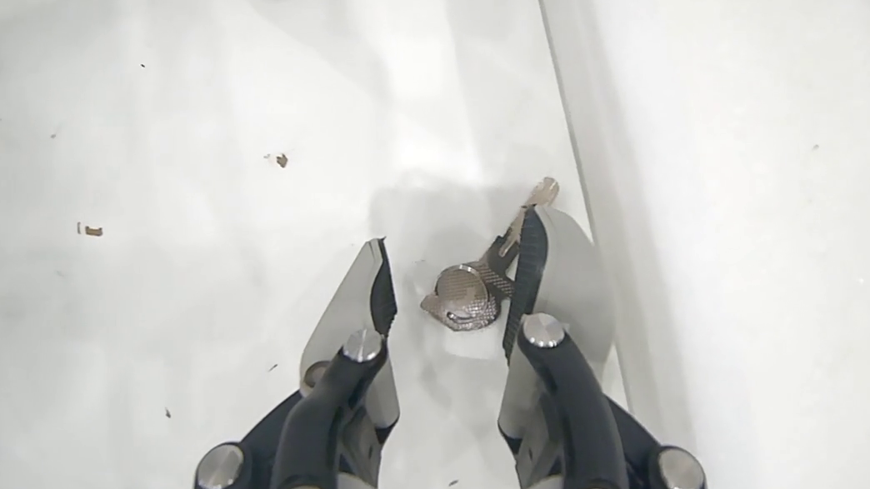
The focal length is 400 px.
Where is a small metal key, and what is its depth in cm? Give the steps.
Location: (467, 297)
Edges: (447, 327), (547, 177)
Span in the image = √((547 - 447)² + (327 - 177)²) = 180 px
Real span ≈ 6.1 cm
Depth = focal length × real span / span in the image = 400 × 6.1 / 180 = 13.6 cm
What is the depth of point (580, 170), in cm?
13.6
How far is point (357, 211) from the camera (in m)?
0.143
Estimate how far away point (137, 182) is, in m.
0.149
